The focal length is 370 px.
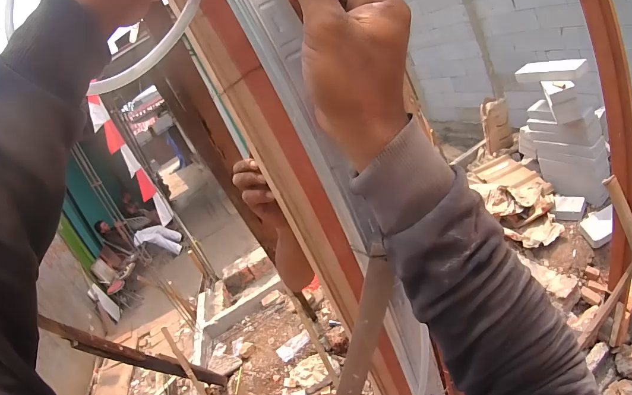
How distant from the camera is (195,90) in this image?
67.4 centimetres

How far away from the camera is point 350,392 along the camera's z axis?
36.6cm

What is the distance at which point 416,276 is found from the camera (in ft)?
0.83

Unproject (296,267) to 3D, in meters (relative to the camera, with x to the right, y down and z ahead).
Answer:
(-0.036, 0.130, 0.674)

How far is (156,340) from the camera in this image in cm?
373.9

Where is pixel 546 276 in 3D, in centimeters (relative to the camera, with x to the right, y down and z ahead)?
(152.0, 46.8, 200.6)

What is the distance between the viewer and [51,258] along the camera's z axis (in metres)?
3.74

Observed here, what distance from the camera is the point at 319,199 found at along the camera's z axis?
419 mm

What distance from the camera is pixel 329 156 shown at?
30.1cm

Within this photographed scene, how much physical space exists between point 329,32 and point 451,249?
15.4cm

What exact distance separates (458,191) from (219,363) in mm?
2632

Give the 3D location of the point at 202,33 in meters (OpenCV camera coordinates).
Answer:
(-0.114, -0.176, 0.347)

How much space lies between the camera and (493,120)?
10.306 ft

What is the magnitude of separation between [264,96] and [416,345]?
321mm

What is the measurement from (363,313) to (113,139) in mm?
4038

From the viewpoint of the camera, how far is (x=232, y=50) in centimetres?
35.0
